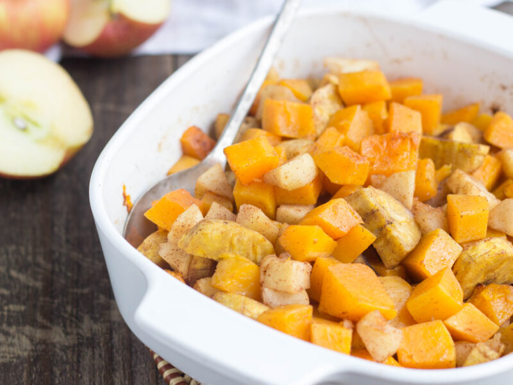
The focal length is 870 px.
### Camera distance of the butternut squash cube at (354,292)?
292 millimeters.

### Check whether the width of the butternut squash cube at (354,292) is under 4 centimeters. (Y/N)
Y.

